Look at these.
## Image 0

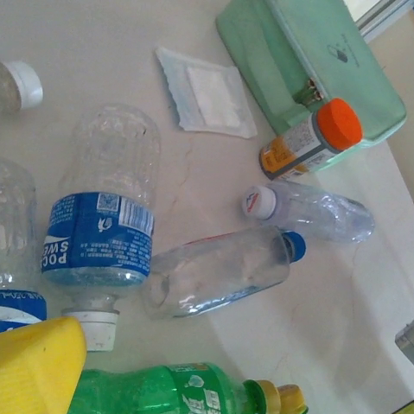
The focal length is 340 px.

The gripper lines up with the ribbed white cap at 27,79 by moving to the left.
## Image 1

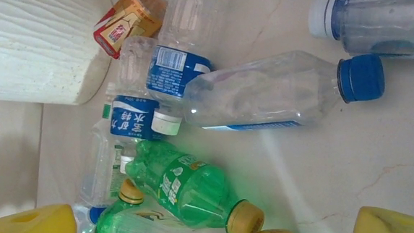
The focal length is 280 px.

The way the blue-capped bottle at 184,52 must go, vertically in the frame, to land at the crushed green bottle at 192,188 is down.
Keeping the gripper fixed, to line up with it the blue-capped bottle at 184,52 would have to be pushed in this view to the right.
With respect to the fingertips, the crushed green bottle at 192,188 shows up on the left side of the frame.
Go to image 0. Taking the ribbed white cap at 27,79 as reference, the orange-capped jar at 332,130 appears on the right side in the photo.
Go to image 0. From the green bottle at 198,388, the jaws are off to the right as seen in the photo.
